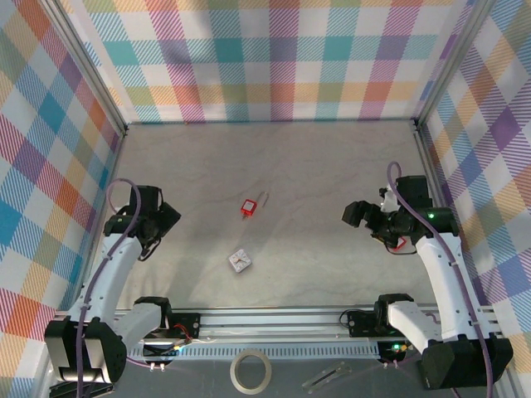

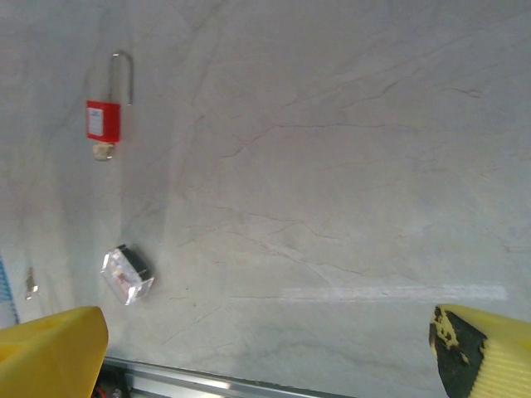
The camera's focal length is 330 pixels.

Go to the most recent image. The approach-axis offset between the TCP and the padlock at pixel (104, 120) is 30.8 cm.
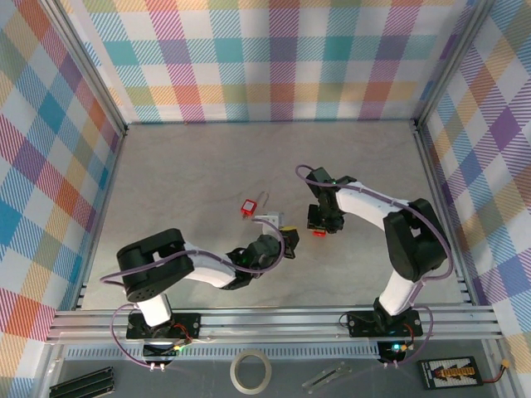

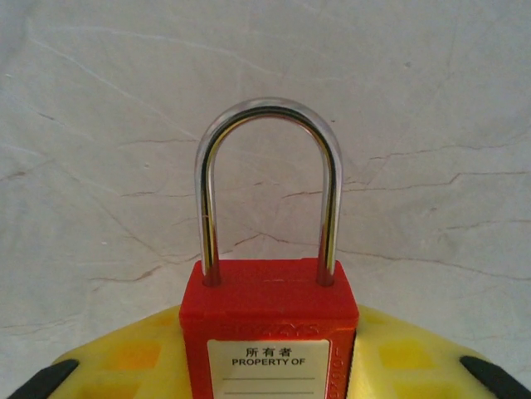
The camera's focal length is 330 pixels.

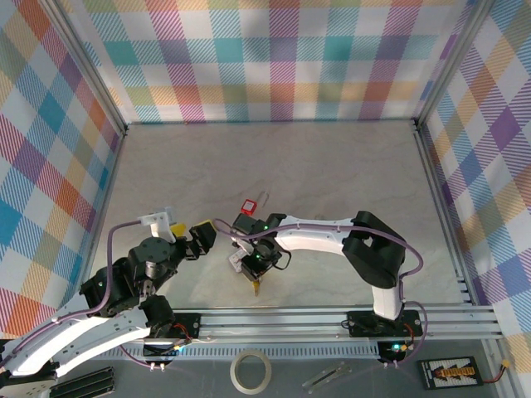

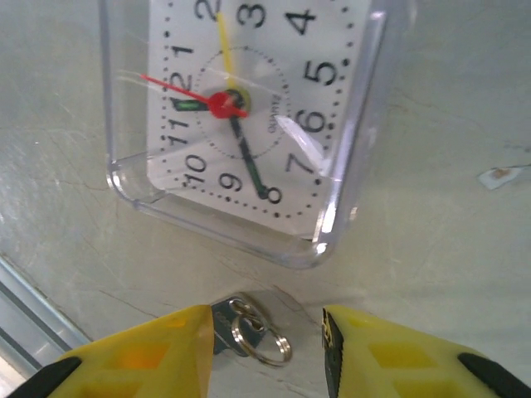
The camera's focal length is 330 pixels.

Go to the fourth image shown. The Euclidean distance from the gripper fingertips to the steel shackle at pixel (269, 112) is 5.8 cm.
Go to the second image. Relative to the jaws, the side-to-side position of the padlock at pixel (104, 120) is 18.5 cm left.
